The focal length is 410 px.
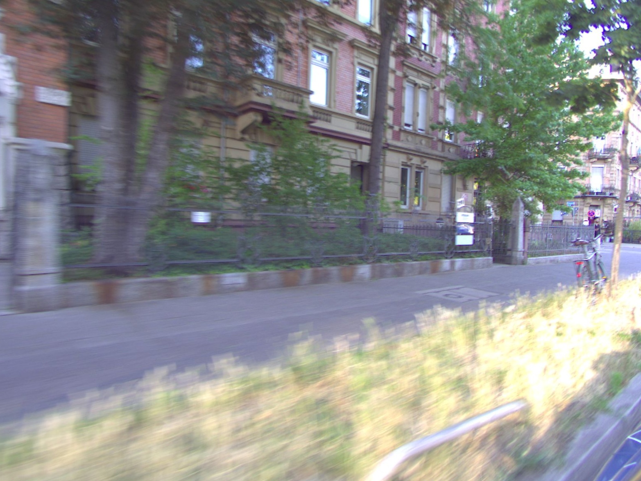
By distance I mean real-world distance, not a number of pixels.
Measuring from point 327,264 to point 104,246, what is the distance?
375 centimetres

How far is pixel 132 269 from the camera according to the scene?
5.69 meters

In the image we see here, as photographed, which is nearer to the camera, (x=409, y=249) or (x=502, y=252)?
(x=409, y=249)

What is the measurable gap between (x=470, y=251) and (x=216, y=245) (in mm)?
7094

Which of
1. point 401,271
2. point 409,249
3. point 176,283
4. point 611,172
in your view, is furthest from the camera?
point 611,172

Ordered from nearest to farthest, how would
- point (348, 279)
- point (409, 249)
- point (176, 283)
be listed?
1. point (176, 283)
2. point (348, 279)
3. point (409, 249)

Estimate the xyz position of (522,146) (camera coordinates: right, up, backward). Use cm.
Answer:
(823, 369, -1668)

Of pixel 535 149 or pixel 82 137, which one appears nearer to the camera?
pixel 82 137

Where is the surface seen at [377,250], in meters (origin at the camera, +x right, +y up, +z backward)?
(1.28, -0.23, -9.18)

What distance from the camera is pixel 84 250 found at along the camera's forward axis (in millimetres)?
5941

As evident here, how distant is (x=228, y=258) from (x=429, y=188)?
14.5m

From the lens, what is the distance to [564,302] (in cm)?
639

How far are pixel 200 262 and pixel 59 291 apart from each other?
1.96 metres

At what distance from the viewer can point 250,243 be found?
7.42m

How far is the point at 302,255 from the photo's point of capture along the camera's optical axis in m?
7.38

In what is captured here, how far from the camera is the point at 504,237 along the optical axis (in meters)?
13.9

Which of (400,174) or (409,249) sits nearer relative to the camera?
(409,249)

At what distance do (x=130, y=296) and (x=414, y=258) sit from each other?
6.26 metres

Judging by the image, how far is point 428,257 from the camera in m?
9.83

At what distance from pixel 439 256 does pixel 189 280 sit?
6.58 metres

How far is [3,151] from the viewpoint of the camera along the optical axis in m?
8.25

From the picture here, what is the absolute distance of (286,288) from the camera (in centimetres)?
671

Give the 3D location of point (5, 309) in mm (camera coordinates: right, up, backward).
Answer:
(-3611, -764, -4606)
